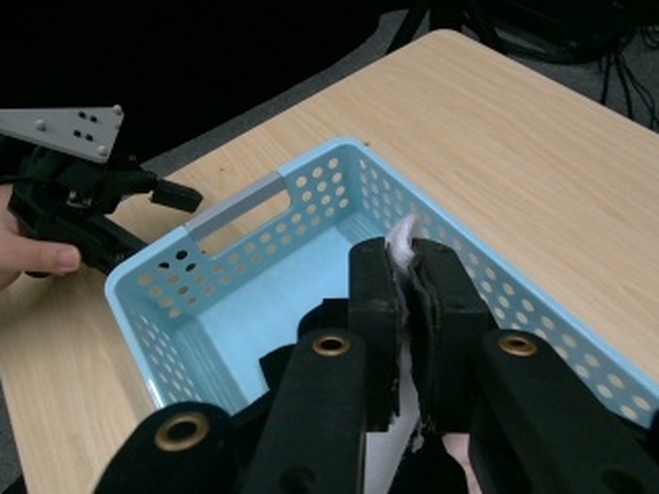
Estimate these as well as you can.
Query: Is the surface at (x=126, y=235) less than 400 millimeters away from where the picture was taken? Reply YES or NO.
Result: YES
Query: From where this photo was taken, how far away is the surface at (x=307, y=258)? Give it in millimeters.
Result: approx. 389 millimeters
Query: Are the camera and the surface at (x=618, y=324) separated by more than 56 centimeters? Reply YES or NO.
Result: NO
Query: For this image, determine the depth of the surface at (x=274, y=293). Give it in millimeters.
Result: approx. 375 millimeters
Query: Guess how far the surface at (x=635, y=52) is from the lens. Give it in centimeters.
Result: approx. 143.6 centimeters
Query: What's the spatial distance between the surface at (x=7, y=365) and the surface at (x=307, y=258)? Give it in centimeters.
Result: approx. 26.1 centimeters
